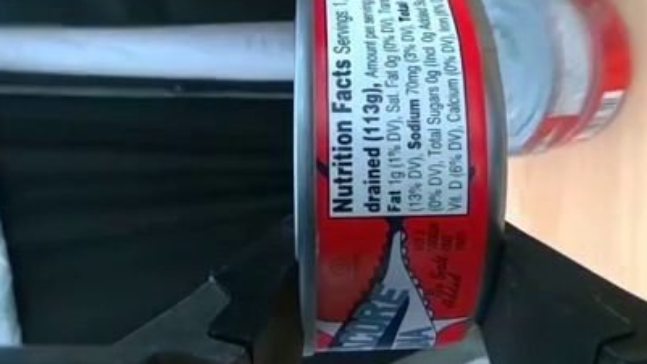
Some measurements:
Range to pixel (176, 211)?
108.3 centimetres

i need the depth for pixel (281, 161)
122.5 centimetres

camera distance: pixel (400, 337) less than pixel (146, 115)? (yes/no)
Yes

